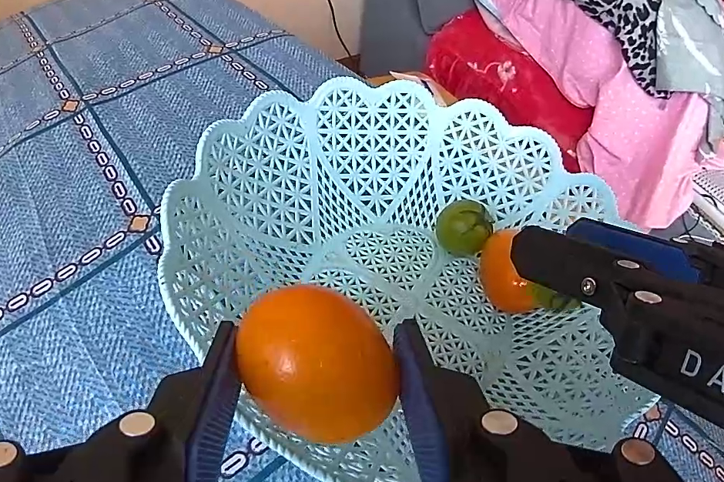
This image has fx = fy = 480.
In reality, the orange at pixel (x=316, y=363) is 3 cm wide.
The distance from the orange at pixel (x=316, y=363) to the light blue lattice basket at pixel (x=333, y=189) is 16 cm.
